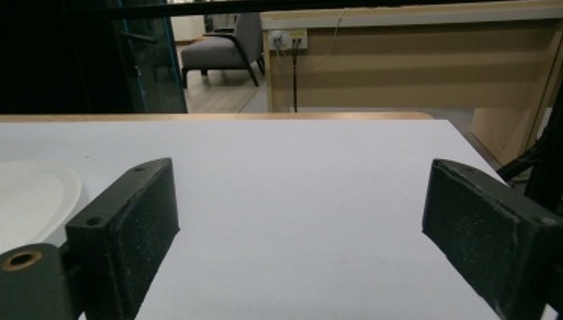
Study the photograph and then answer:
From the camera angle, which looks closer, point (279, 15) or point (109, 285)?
point (109, 285)

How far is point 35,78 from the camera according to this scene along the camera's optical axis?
4.185 feet

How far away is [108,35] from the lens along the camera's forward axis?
1.332 meters

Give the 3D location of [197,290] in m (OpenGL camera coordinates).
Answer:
(-0.044, -0.069, -0.172)

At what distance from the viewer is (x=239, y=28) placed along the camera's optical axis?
3.106 metres

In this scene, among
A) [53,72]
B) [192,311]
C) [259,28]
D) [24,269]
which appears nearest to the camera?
[24,269]

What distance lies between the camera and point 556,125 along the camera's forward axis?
3.293ft

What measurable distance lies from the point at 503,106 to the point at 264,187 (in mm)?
1557

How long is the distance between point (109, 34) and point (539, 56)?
1.748 meters

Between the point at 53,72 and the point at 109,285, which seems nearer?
the point at 109,285

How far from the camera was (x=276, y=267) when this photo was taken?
18.3 centimetres

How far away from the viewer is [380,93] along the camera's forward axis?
4.862 ft

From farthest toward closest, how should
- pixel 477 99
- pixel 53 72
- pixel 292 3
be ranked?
pixel 477 99, pixel 53 72, pixel 292 3

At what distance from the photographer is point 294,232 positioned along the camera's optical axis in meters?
0.208

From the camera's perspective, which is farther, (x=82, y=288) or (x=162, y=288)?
(x=162, y=288)

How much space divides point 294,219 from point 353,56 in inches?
52.39

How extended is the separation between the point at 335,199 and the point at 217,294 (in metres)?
0.110

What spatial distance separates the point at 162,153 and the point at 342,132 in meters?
0.187

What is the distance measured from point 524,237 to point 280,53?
4.815 feet

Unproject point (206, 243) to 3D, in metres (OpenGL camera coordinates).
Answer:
(-0.047, -0.052, -0.205)

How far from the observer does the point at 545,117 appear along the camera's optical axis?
142.1cm

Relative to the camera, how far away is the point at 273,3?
40.13 inches

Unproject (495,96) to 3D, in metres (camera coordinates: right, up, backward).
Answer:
(0.930, 0.276, -1.422)
